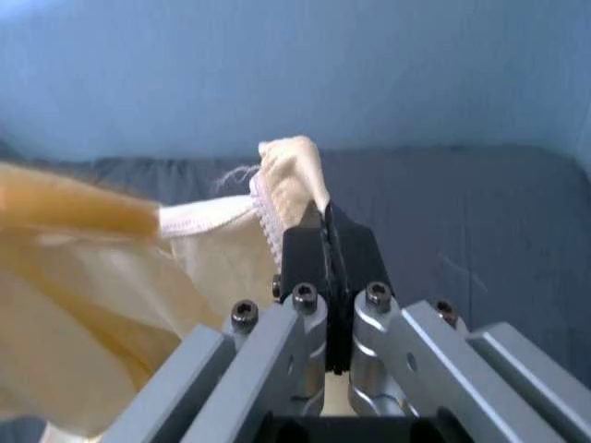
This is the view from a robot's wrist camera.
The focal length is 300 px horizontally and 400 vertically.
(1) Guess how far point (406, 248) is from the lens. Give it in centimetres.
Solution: Maybe 45.0 centimetres.
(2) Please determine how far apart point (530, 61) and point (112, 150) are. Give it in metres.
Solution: Roughly 1.036 metres.
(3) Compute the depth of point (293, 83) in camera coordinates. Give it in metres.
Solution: Maybe 0.608 metres.
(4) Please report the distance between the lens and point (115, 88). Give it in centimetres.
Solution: 78.0 centimetres.
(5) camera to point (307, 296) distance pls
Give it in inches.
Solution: Its depth is about 3.6 inches.
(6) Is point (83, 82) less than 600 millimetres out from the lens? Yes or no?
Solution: No
